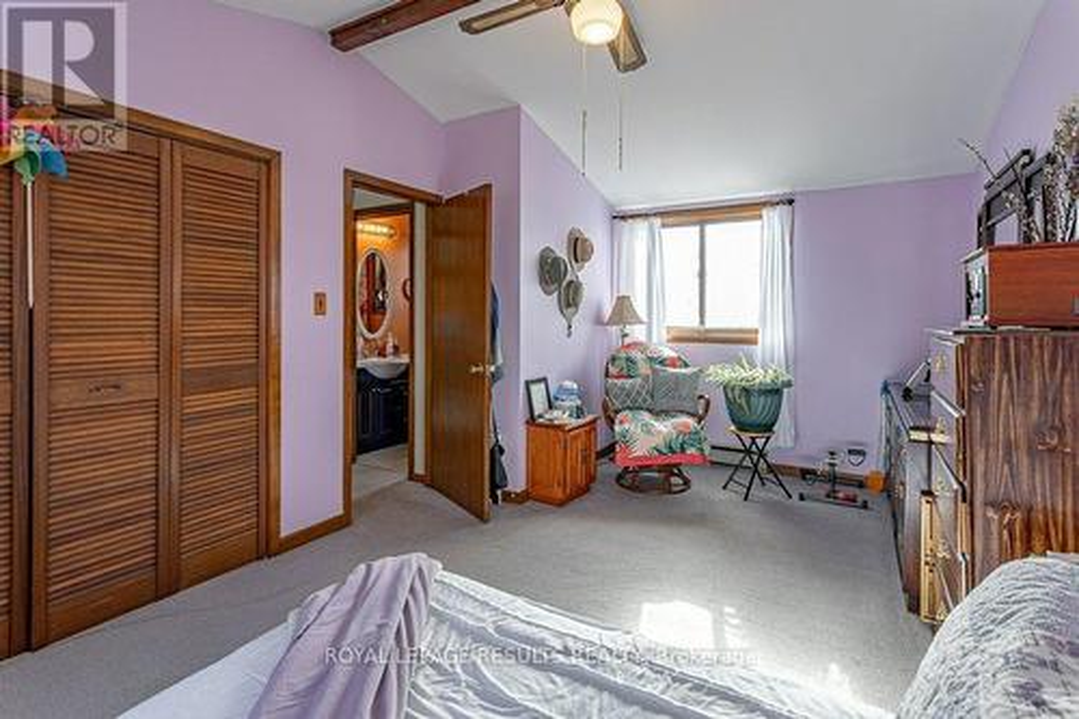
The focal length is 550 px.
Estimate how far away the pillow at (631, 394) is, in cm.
446.9
